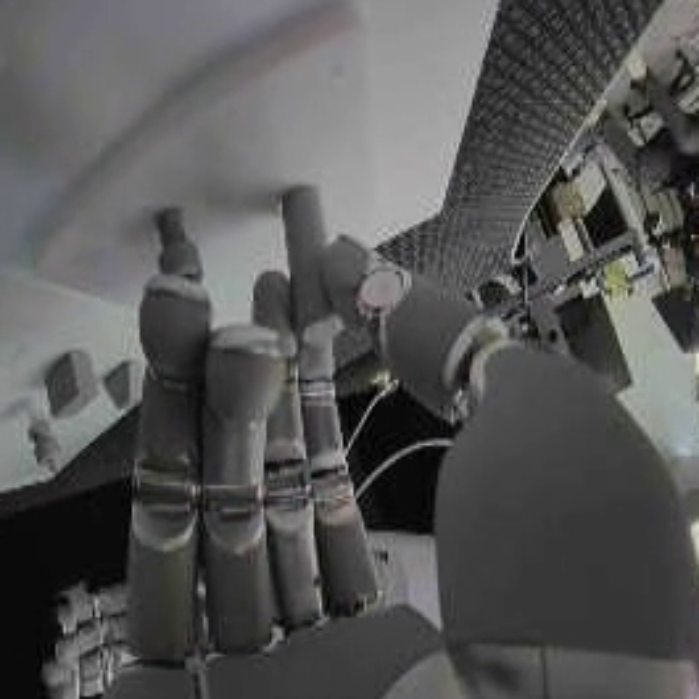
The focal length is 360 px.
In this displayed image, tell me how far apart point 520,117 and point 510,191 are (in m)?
0.102

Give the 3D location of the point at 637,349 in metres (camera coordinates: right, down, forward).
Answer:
(2.285, -0.065, 2.249)

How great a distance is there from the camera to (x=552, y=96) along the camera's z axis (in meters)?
0.155

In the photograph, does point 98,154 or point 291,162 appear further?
point 291,162

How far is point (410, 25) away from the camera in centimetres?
8.8

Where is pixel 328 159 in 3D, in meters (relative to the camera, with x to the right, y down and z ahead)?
(-0.008, -0.057, 0.127)

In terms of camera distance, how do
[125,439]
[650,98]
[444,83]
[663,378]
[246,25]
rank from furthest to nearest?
[663,378] > [650,98] > [125,439] > [444,83] > [246,25]

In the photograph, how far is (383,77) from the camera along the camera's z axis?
4.05 inches

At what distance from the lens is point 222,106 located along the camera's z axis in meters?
0.083

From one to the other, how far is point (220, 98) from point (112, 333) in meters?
0.104

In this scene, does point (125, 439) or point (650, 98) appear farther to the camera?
point (650, 98)

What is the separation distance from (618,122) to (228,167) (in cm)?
248.0

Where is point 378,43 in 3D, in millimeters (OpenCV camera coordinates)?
(7, -71, 90)

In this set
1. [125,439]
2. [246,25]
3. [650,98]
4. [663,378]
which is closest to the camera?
[246,25]

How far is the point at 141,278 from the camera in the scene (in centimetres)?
12.2

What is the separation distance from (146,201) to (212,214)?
26 millimetres

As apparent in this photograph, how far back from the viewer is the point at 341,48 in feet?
0.282

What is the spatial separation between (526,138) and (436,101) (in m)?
0.101

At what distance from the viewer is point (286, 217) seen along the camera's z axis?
4.91 inches

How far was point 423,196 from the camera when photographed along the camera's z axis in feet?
0.638

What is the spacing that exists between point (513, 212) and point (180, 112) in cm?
31.1

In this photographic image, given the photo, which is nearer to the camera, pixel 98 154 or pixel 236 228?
pixel 98 154

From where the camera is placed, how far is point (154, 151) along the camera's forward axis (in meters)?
0.082
